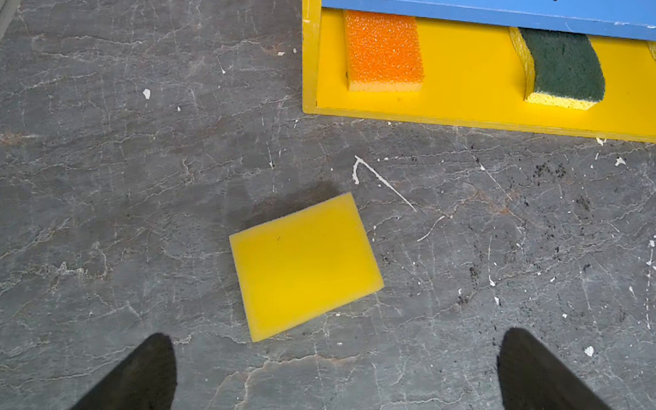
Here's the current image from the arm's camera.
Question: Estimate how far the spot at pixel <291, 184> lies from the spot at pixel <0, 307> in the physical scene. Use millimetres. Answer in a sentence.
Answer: My estimate is 226 millimeters.

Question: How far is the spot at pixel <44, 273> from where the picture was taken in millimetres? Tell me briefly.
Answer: Roughly 308 millimeters.

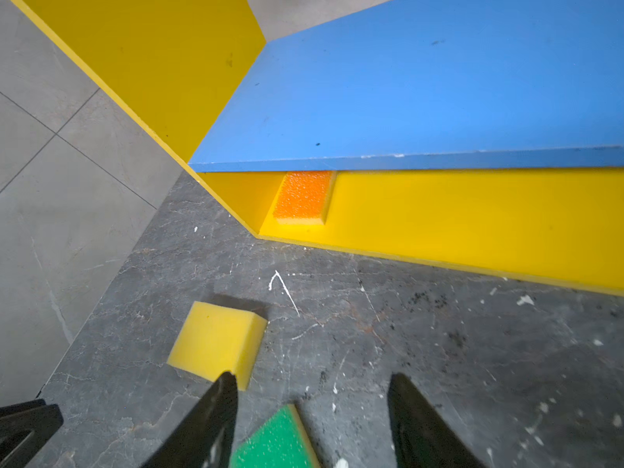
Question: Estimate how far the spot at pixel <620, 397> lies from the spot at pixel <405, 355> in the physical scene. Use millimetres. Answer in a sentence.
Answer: My estimate is 134 millimeters.

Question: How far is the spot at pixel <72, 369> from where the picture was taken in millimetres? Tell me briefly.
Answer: Roughly 410 millimeters.

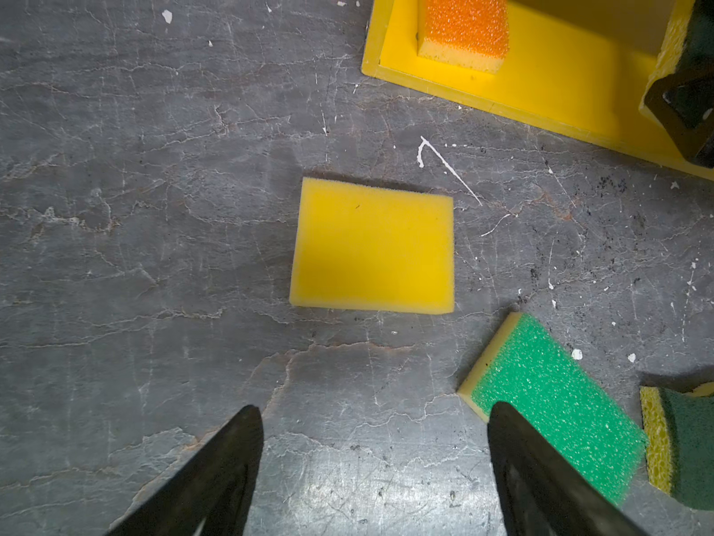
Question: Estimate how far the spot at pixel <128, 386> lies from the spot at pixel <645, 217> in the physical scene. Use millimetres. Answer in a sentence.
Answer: My estimate is 408 millimeters.

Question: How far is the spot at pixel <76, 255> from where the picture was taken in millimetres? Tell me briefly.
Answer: Roughly 185 millimeters.

